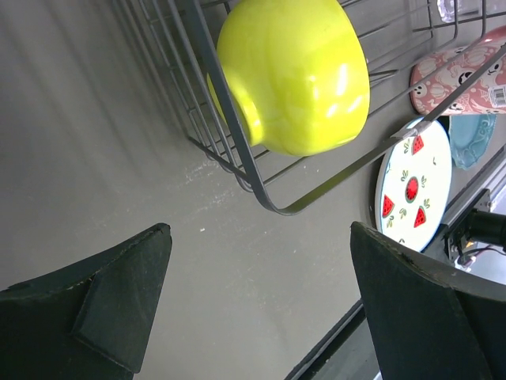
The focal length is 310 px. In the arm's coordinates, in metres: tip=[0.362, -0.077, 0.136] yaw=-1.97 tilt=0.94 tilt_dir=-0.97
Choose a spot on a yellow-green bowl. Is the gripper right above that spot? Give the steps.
Yellow-green bowl: at (292, 59)
Where the gripper would land: (172, 199)
Offset right in the image ≈ 0.019 m
Offset up in the image ≈ 0.081 m
Image right, in the arm's axes = (cos(yaw), sin(yaw)) = (cos(-1.97), sin(-1.97)) = (-0.389, -0.921)
Image up, in the arm's axes = (-sin(yaw), cos(yaw)) = (0.921, -0.389)
Move = offset right × image right + offset up × image up = 0.019 × (-0.389, -0.921) + 0.081 × (0.921, -0.389) = (0.067, -0.049) m
New position = tip + move = (0.362, -0.077) + (0.067, -0.049) = (0.429, -0.126) m
Length of the move = √(0.067² + (-0.049)²) = 0.083 m
Lined up (within 0.02 m)? 0.083 ≥ 0.02, so no
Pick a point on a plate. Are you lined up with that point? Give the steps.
Plate: at (415, 172)
Where the gripper would land: (172, 199)
Offset right in the image ≈ 0.376 m
Offset up in the image ≈ 0.004 m
Image right, in the arm's axes = (cos(yaw), sin(yaw)) = (cos(-1.97), sin(-1.97)) = (-0.389, -0.921)
Image up, in the arm's axes = (-sin(yaw), cos(yaw)) = (0.921, -0.389)
Move = offset right × image right + offset up × image up = 0.376 × (-0.389, -0.921) + 0.004 × (0.921, -0.389) = (-0.143, -0.348) m
New position = tip + move = (0.362, -0.077) + (-0.143, -0.348) = (0.219, -0.425) m
Length of the move = √((-0.143)² + (-0.348)²) = 0.376 m
Lined up (within 0.02 m)? 0.376 ≥ 0.02, so no
